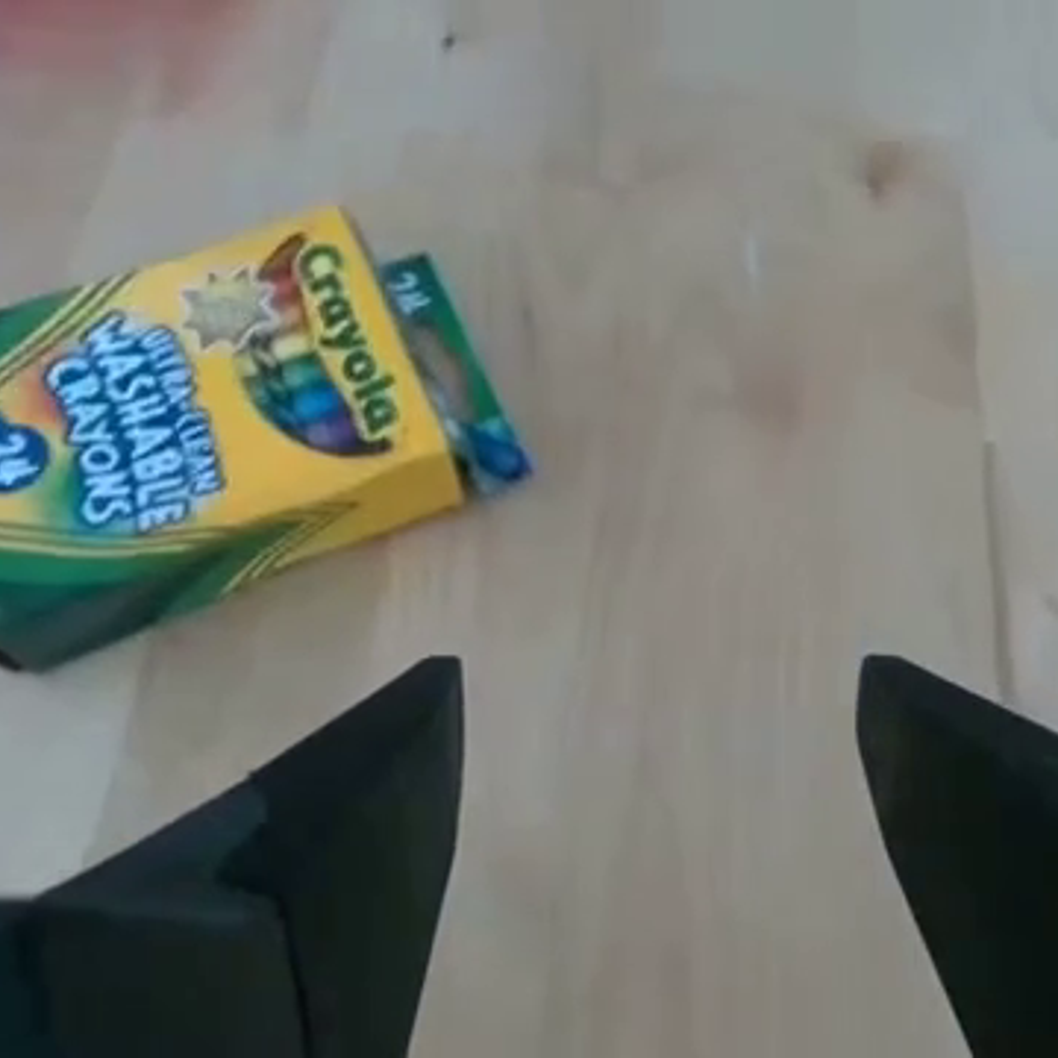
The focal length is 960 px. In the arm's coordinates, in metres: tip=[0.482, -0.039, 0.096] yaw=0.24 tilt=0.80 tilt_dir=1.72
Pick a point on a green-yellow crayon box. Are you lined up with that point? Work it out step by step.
Green-yellow crayon box: at (210, 412)
Going straight down, the gripper lands at: (592, 829)
Gap right in the image ≈ -0.082 m
Gap up in the image ≈ 0.079 m
Image right, in the arm's axes = (cos(yaw), sin(yaw)) = (cos(0.24), sin(0.24)) = (0.971, 0.238)
Image up, in the arm's axes = (-sin(yaw), cos(yaw)) = (-0.238, 0.971)
Move = gap right × image right + gap up × image up = -0.082 × (0.971, 0.238) + 0.079 × (-0.238, 0.971) = (-0.098, 0.057) m
Goal = tip + move = (0.482, -0.039) + (-0.098, 0.057) = (0.384, 0.018) m
Distance to move = √((-0.098)² + 0.057²) = 0.113 m
Lined up (within 0.02 m)? 0.113 ≥ 0.02, so no
